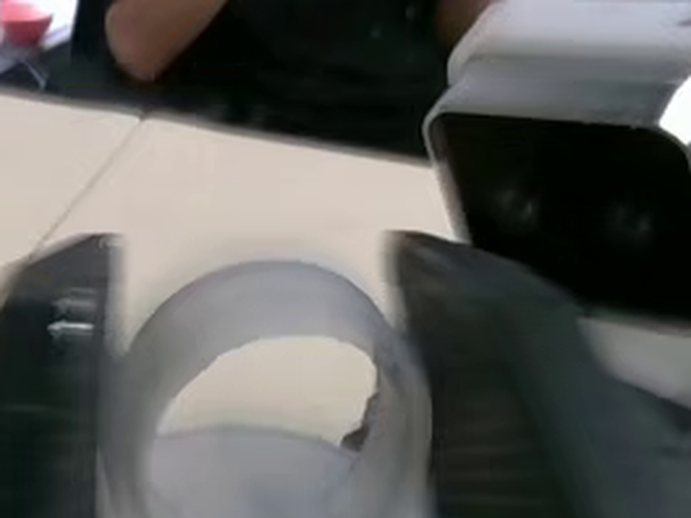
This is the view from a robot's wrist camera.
| the spot at <171, 383> z-depth | 0.099 m |
| which farther the spot at <569, 351> or the spot at <655, 380> | The spot at <655, 380> |
| the spot at <399, 330> camera range | 0.102 m |
| the spot at <624, 51> distance from viewpoint | 0.155 m |
| the spot at <168, 6> observed depth | 0.960 m |
